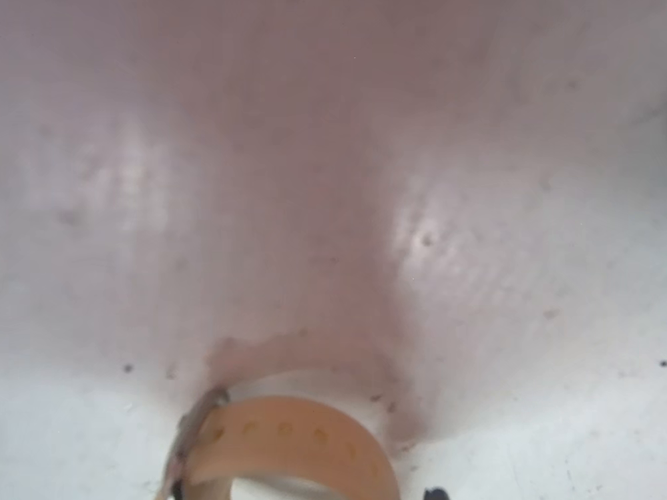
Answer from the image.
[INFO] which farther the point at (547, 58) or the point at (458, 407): The point at (458, 407).
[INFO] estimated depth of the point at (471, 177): 2.4 in.
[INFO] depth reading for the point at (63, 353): 3.0 in.
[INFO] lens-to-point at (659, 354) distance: 3.5 in.
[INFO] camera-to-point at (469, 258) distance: 2.8 in.
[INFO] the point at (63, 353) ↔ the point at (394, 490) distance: 2.4 in.
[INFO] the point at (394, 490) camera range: 3.3 in.
